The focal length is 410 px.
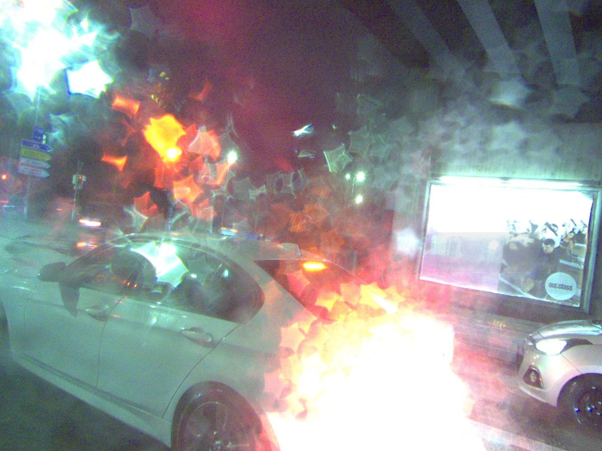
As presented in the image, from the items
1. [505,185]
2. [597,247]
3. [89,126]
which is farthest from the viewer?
[89,126]

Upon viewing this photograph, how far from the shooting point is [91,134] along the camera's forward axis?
55387mm

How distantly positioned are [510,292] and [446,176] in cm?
310

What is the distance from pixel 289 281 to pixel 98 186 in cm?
5940

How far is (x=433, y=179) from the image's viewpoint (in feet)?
35.5

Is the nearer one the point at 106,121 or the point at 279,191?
the point at 279,191

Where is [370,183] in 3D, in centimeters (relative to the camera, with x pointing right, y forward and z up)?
(633, 3724, 373)

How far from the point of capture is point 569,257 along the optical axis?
914cm

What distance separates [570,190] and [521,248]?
1615 mm

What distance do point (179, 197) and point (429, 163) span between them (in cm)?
744

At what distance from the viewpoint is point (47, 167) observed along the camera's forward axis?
25400 millimetres

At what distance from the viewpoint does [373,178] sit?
36.5 metres

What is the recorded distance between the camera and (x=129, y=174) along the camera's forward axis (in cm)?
4161

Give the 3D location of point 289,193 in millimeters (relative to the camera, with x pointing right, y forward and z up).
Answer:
(-826, 29769, 2281)

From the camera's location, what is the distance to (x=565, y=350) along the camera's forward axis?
4204 millimetres

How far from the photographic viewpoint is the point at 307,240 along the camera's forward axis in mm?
17116

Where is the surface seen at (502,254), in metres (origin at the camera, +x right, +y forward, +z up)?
(4.90, 9.81, -0.69)

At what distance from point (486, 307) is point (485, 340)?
3205mm

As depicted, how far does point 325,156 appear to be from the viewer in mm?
37134

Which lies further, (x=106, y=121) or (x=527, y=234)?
(x=106, y=121)

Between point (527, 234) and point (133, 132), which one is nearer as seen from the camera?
point (527, 234)

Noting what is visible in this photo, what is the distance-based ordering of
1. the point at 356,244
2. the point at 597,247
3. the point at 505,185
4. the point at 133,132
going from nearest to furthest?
the point at 597,247 < the point at 505,185 < the point at 356,244 < the point at 133,132

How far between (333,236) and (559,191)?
8603 millimetres
